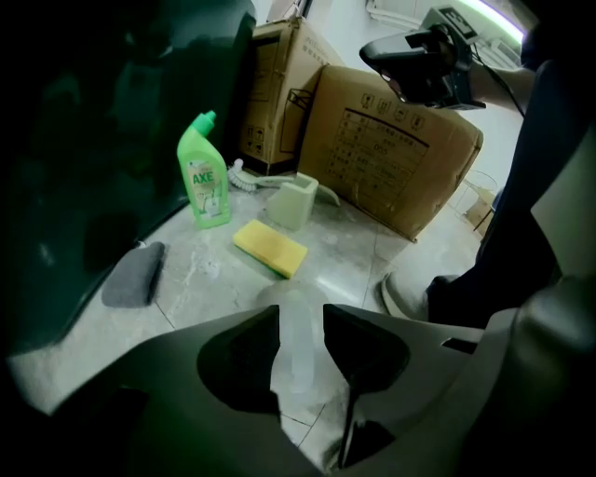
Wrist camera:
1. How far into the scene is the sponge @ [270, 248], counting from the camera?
About 27.9 centimeters from the camera.
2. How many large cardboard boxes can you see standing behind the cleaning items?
There are two large cardboard boxes.
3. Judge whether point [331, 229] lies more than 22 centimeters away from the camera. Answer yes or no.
yes
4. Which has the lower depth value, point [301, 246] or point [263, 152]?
Point [301, 246] is nearer the lens.
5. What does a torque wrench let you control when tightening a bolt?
How tightly it's turned
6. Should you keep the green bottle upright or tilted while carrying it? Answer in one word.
Upright
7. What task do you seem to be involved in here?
I seem to be picking up or sorting cleaning supplies on a tiled floor.
